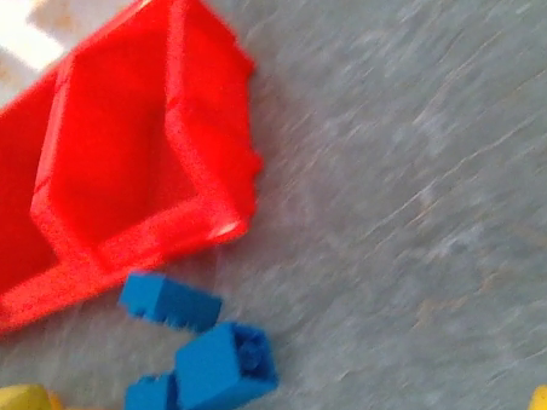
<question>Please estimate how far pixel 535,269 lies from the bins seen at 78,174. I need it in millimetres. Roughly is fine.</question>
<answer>The actual distance between pixel 535,269 and the bins seen at 78,174 is close to 272mm.</answer>
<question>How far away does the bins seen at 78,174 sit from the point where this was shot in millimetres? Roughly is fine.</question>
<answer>In camera coordinates, the bins seen at 78,174 has a depth of 316mm.</answer>
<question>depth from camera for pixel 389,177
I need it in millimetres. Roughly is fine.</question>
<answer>From the lens, pixel 389,177 is about 249mm away.</answer>
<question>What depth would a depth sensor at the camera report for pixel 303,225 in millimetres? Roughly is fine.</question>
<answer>In this image, the depth of pixel 303,225 is roughly 270mm.</answer>
